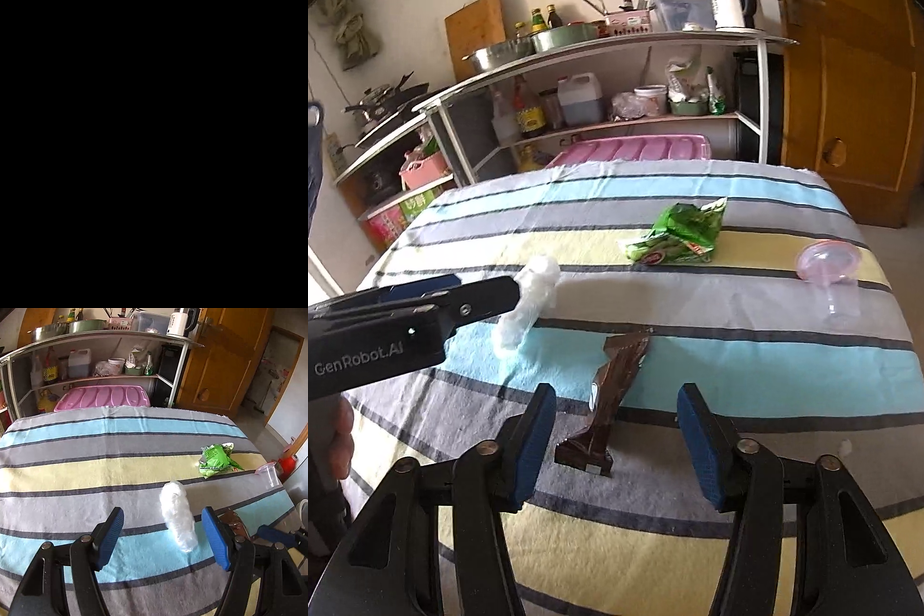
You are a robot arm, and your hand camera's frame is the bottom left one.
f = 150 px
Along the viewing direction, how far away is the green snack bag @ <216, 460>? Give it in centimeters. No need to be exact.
18 centimeters
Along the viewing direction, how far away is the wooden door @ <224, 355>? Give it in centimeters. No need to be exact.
82 centimeters
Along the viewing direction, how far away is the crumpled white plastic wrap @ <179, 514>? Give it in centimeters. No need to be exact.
13 centimeters
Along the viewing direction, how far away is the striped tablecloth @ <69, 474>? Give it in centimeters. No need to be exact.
16 centimeters
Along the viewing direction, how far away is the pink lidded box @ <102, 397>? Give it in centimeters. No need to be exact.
74 centimeters
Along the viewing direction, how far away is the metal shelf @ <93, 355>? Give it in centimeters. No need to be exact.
80 centimeters
